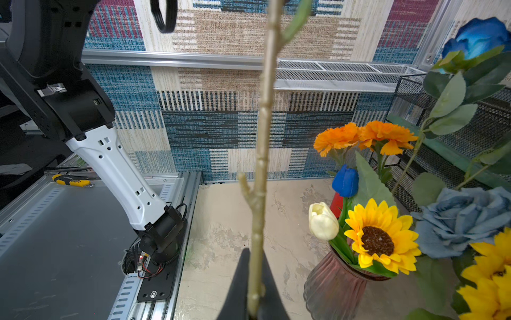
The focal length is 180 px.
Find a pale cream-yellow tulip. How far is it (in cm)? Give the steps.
Pixel: (322, 223)
Endpoints: (309, 225), (336, 217)
Span in the image = sqrt((336 - 309)^2 + (225 - 217)^2) = 28 px
Real span ≈ 3.2 cm
Depth = focal length * real span / span in the image = 180 * 3.2 / 28 = 20.6 cm
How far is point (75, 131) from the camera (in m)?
0.26
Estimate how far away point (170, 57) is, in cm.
49.2
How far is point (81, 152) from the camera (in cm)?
27.7
